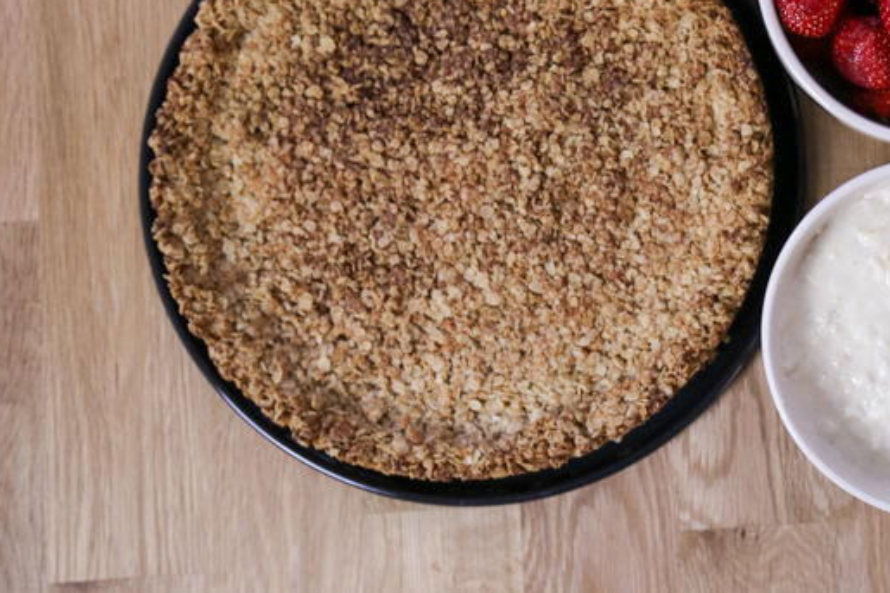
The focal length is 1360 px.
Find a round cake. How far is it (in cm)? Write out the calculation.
Position in the image: (460, 175)
Edge pixels: (190, 320), (735, 30)
Apparent size = sqrt((735 - 190)^2 + (320 - 30)^2) = 617 px
Actual size: about 26.0 cm
Depth = focal length * actual size / apparent size = 1360 * 26.0 / 617 = 57.3 cm
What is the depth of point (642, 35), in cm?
57.1
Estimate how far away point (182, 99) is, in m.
0.562
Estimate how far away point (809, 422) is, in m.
0.544
